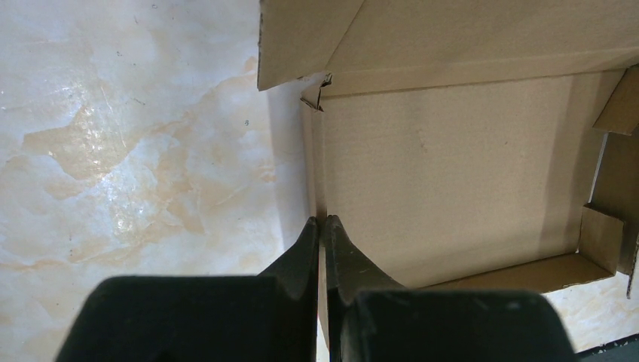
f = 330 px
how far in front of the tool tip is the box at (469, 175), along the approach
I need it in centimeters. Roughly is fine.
5 centimeters.

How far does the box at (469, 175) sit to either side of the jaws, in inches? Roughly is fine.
3 inches right.

